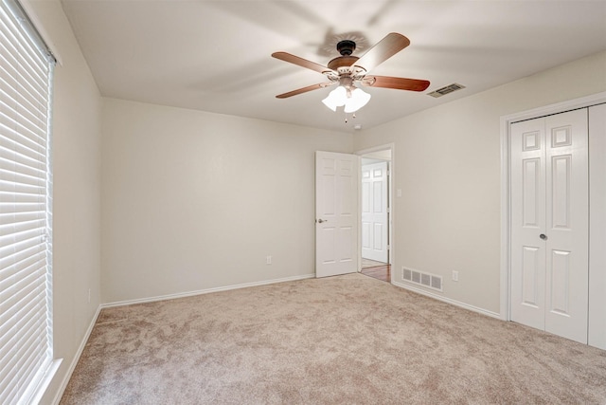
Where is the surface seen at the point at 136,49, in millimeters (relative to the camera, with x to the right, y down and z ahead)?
(-1370, -1257, 2408)

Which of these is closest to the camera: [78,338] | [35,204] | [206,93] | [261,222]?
[35,204]

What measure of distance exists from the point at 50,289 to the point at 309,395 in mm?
1683

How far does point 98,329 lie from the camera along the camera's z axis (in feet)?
9.26

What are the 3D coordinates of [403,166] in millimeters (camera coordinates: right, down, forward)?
(1474, -526, 4270)

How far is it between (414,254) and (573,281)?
1.71 m

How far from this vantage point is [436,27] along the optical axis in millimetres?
2098

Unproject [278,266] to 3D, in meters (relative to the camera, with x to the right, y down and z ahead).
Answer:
(-0.38, 0.99, 4.55)

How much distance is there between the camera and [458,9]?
1897mm

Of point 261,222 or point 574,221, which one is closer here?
point 574,221

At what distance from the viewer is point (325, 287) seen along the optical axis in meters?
4.23

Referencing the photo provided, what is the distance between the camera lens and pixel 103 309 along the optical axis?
3379mm

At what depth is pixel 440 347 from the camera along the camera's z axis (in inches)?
97.2

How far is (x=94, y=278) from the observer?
3072mm

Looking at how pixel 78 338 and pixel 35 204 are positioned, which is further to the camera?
pixel 78 338

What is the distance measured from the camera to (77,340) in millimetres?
2268

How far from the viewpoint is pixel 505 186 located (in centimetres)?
311

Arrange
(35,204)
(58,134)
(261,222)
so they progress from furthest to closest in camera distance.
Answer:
(261,222) → (58,134) → (35,204)

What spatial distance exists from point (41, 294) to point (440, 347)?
2837mm

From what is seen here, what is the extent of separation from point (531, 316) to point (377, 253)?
3.45 m

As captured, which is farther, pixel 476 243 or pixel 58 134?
pixel 476 243

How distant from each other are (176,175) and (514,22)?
3.72 metres

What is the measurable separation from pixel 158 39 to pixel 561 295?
13.6 feet
